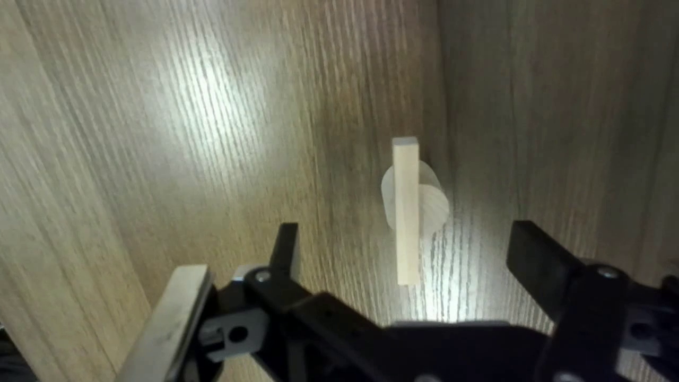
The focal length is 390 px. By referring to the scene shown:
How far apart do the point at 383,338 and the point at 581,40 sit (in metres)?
0.172

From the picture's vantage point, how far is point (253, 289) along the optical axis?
10.8cm

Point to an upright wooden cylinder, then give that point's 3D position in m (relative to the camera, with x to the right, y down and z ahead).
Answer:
[435,207], at (0.046, 0.007, 0.188)

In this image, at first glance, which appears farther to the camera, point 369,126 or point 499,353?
point 369,126

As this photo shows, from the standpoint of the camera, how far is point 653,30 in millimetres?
176

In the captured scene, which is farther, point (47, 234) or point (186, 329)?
point (47, 234)

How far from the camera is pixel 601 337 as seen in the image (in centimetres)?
8.0

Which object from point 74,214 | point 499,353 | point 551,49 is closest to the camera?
point 499,353

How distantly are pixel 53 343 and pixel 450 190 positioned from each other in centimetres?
28.6

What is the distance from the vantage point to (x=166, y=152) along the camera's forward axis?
205 mm

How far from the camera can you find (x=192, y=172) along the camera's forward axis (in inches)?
8.28

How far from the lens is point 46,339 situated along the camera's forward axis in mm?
268

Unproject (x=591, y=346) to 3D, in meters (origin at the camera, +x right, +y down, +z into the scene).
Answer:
(0.050, 0.030, 0.077)

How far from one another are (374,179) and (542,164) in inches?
3.48

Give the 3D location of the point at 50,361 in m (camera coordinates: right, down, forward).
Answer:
(-0.207, 0.120, 0.278)

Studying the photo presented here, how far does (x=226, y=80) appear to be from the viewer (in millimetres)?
189

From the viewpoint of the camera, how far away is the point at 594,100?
0.623ft

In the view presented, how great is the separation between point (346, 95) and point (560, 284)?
4.82 inches
